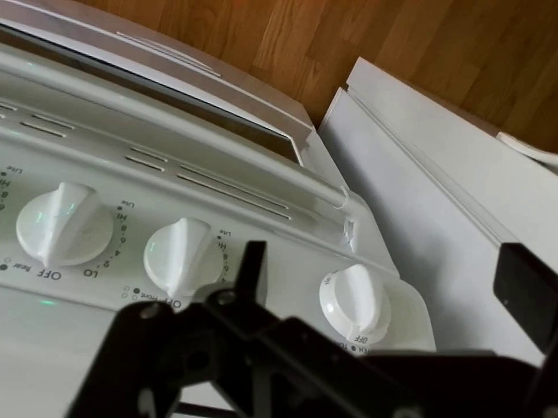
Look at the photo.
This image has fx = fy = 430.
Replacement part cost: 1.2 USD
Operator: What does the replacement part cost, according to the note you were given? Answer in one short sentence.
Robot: The replacement part costs 1.2 USD.
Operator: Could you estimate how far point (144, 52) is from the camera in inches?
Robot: Point (144, 52) sits about 28.7 inches away.
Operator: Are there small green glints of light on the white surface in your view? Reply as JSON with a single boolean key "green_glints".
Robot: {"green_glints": true}
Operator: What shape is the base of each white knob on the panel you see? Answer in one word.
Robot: Round
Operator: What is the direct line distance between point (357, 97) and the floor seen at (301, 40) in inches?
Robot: They're about 9.3 inches apart.
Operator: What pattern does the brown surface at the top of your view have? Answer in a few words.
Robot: Wood grain with plank lines
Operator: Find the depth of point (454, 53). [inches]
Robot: Estimated at 44.3 inches.
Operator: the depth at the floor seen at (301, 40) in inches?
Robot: Approximately 42.5 inches.
